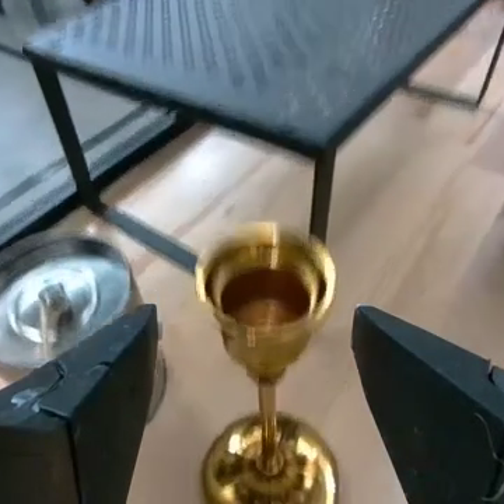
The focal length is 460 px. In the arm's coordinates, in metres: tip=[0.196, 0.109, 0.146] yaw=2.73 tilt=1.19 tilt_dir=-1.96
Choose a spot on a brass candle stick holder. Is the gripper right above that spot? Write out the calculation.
Brass candle stick holder: pixel (265, 297)
Spot straight below the gripper: (258, 334)
Error right in the image ≈ 0.002 m
Error up in the image ≈ 0.004 m
Image right, in the arm's axes = (cos(yaw), sin(yaw)) = (cos(2.73), sin(2.73)) = (-0.916, 0.400)
Image up, in the arm's axes = (-sin(yaw), cos(yaw)) = (-0.400, -0.916)
Move = error right · image right + error up · image up = 0.002 · (-0.916, 0.400) + 0.004 · (-0.400, -0.916) = (-0.003, -0.003) m
Target = tip + move = (0.196, 0.109) + (-0.003, -0.003) = (0.193, 0.106) m
Length of the move = √((-0.003)² + (-0.003)²) = 0.004 m
Lined up (within 0.02 m)? 0.004 < 0.02, so yes
